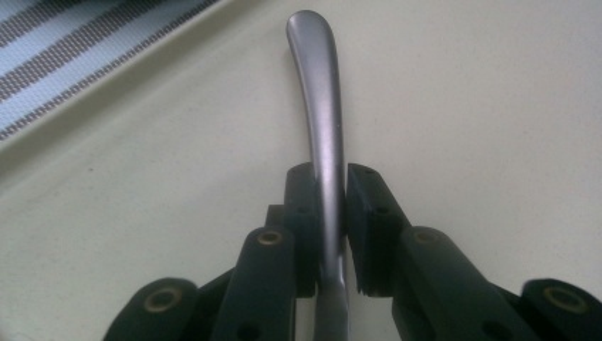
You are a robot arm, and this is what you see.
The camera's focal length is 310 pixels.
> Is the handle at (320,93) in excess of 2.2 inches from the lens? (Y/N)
Y
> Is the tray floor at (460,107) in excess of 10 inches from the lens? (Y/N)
N
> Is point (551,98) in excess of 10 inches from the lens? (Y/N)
N
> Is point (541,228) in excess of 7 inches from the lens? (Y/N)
N
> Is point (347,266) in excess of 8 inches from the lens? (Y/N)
N
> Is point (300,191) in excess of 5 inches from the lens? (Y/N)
N
